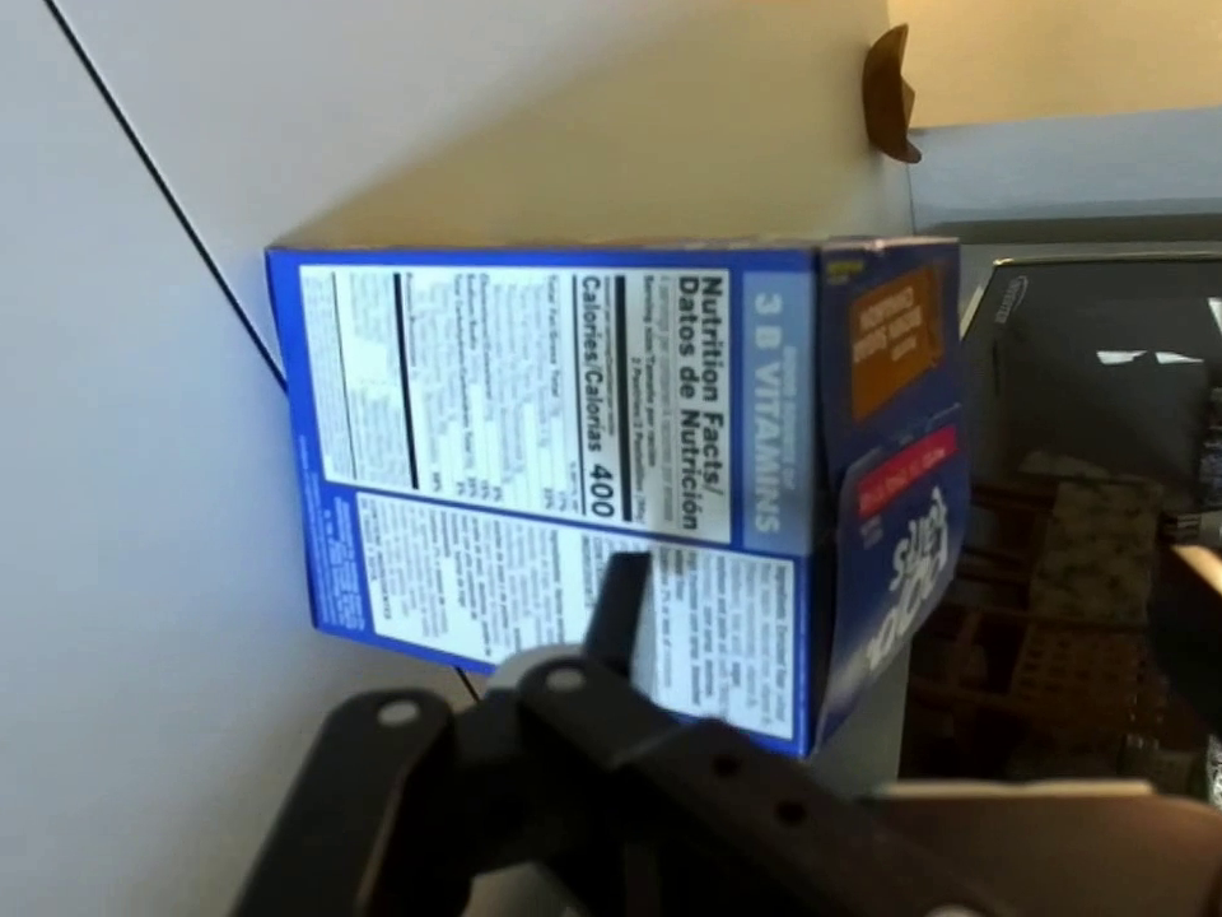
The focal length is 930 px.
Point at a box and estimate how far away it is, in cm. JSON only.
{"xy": [681, 403], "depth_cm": 16.5}
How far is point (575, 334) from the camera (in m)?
0.173
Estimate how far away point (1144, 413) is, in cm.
42.9
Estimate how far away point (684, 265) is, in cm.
15.8
